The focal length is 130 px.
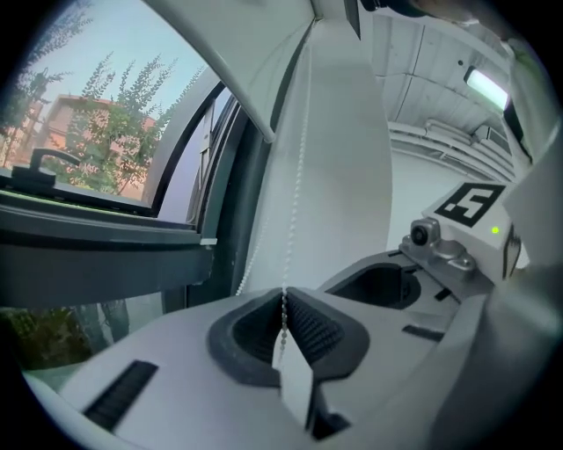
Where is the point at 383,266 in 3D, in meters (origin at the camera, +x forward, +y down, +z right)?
(0.104, 0.041, 0.097)

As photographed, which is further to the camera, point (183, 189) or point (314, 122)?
point (183, 189)

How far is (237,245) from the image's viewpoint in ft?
0.704

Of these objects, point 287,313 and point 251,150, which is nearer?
point 287,313

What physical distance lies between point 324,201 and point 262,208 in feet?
0.367

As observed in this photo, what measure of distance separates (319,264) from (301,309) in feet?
0.421

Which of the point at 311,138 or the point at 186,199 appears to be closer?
the point at 311,138

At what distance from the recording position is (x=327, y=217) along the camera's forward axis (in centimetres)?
20.5

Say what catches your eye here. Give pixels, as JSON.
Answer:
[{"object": "bead chain", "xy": [296, 203]}]

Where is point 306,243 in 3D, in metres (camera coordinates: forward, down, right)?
(0.213, 0.033, 0.040)

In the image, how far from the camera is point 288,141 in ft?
0.801

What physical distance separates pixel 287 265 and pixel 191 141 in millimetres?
386

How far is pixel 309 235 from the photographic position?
21.3 cm

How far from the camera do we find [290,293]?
96mm

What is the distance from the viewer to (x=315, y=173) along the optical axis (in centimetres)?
21.9

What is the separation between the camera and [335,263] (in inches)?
7.64

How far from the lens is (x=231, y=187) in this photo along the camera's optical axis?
9.09 inches

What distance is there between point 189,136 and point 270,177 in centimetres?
26.3
